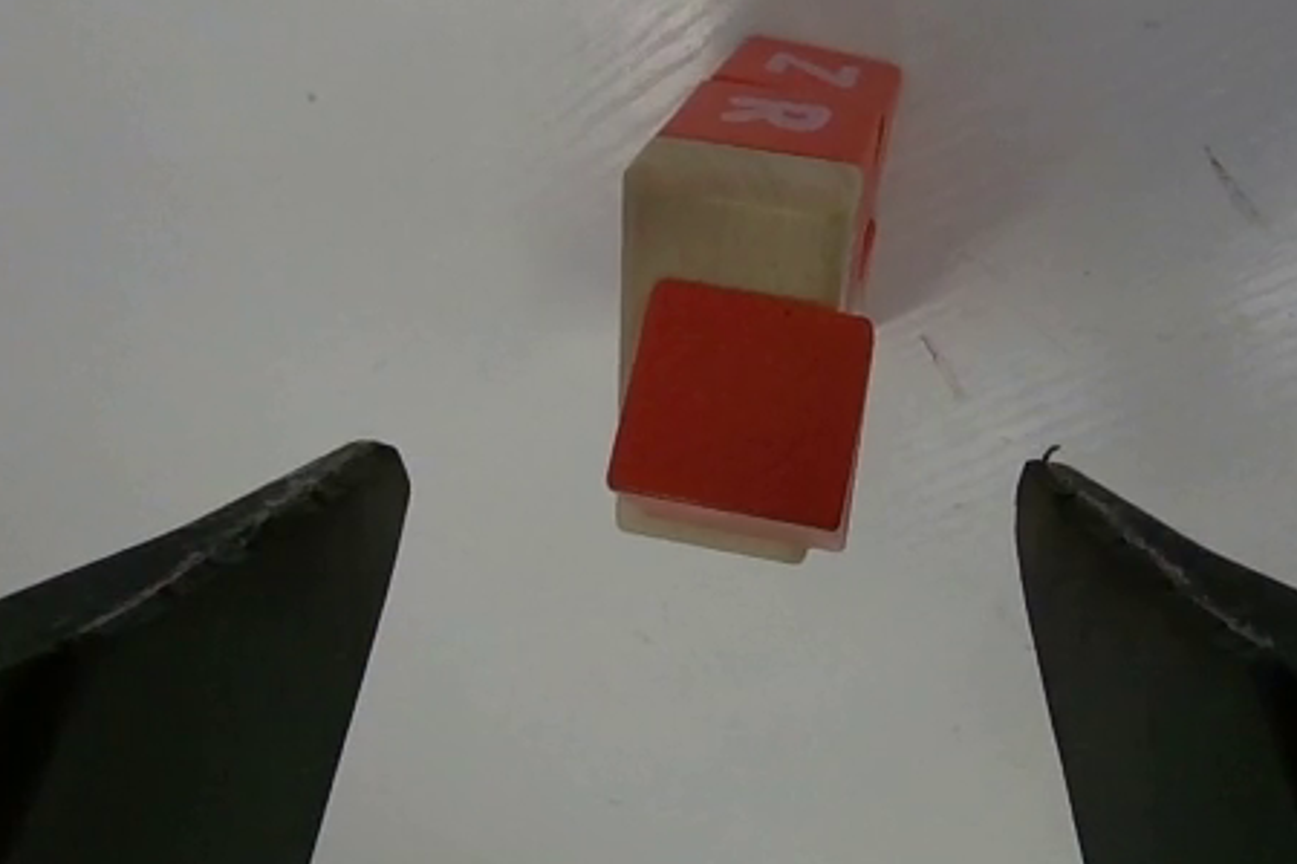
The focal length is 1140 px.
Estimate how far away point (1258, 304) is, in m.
0.213
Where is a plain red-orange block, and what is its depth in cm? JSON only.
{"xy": [752, 382], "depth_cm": 14.7}
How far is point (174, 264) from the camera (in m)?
0.262
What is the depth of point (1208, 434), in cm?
22.8
